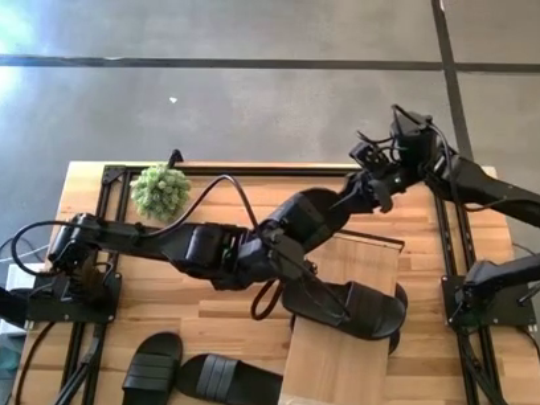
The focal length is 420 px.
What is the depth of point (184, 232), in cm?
59.7
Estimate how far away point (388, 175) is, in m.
0.757
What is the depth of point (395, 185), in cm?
76.0
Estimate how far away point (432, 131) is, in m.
0.688
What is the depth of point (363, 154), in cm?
74.6
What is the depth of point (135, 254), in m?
0.623
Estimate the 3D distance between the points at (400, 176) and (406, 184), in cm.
2.2
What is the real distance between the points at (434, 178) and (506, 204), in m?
0.120
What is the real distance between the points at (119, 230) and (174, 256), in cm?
10.0
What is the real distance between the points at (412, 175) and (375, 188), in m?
0.111
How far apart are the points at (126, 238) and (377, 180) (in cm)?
40.4
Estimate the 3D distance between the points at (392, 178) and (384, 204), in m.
0.084
